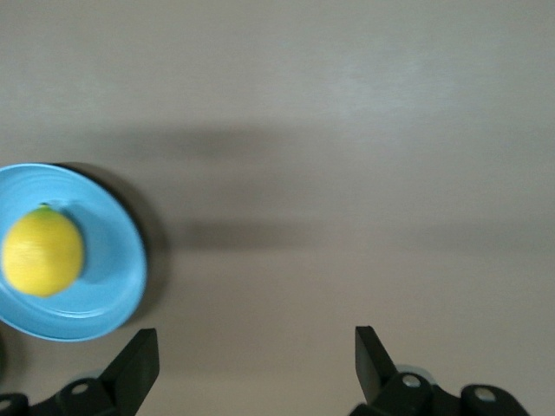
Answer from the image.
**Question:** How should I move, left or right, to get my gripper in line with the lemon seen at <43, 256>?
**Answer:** Left.

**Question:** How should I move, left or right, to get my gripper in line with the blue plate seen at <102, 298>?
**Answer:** Left.

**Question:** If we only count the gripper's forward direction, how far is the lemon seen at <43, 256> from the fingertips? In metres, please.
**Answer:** About 0.145 m.

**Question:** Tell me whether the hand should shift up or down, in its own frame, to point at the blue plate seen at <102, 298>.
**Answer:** Down.

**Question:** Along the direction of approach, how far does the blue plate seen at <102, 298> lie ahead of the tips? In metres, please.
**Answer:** About 0.203 m.

